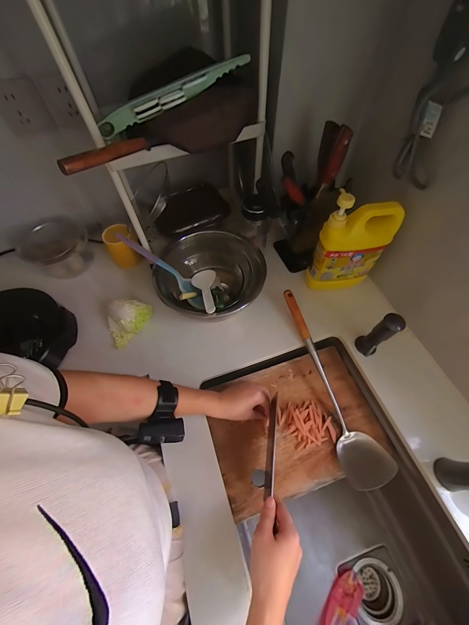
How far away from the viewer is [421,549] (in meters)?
0.561

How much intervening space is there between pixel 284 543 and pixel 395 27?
2.718 ft

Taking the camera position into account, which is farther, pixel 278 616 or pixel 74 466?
pixel 278 616

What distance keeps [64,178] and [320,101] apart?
627 mm

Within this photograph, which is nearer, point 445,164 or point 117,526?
point 117,526

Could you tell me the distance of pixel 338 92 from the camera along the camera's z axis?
490mm

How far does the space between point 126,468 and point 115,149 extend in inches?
16.69

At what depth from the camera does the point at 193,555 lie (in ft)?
1.324

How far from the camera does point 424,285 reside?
575 millimetres

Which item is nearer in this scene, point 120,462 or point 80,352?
point 120,462

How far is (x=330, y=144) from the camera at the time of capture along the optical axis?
0.450 m

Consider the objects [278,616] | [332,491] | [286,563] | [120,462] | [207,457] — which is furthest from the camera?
[332,491]

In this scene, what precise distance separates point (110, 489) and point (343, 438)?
1.504 ft

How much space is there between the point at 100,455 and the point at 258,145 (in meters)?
0.573

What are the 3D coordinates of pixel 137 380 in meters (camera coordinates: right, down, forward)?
(-0.160, 0.112, 0.414)

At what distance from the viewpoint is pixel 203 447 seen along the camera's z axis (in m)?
0.483

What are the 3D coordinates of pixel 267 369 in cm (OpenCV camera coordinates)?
(7.9, 13.6, 59.8)

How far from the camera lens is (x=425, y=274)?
571 millimetres

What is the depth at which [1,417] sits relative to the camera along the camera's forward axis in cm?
19.5

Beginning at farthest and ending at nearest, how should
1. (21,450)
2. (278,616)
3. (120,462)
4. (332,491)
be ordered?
1. (332,491)
2. (278,616)
3. (120,462)
4. (21,450)

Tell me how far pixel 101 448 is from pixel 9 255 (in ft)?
2.551

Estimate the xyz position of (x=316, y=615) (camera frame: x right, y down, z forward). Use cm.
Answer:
(16.4, 61.1, 50.7)

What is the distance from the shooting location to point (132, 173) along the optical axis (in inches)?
24.35
